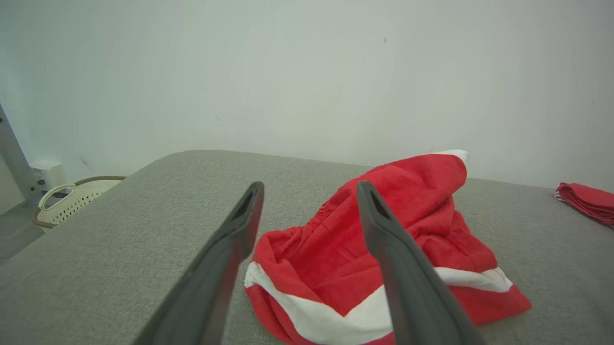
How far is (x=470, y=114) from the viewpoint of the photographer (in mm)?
546

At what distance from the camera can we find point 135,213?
27.9cm

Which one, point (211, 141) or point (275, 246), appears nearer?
point (275, 246)

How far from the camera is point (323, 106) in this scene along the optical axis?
0.56 m

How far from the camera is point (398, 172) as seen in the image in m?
0.26

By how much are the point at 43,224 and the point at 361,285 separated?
2.199 feet

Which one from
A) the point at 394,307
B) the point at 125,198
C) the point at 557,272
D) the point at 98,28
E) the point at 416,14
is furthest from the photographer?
the point at 98,28

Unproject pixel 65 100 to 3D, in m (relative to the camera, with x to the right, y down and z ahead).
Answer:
(-0.646, -0.176, 0.606)

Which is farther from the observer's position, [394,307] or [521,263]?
[521,263]

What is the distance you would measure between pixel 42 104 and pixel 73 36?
0.23 m

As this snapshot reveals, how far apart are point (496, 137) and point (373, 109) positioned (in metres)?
0.32

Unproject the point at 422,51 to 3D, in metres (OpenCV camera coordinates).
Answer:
(0.261, -0.249, 0.502)

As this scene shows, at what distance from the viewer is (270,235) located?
0.621 feet

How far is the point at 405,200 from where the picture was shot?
0.781 feet

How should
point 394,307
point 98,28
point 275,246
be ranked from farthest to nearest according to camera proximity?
point 98,28, point 275,246, point 394,307

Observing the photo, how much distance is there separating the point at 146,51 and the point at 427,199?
2.177 ft

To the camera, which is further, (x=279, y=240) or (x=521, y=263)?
(x=521, y=263)

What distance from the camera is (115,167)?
2.212 feet

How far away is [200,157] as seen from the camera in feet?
1.43

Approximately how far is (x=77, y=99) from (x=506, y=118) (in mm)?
1097

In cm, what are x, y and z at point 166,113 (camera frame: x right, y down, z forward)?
(-35.6, -13.4, 60.1)

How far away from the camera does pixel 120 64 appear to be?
22.06 inches

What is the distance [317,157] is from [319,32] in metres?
0.29
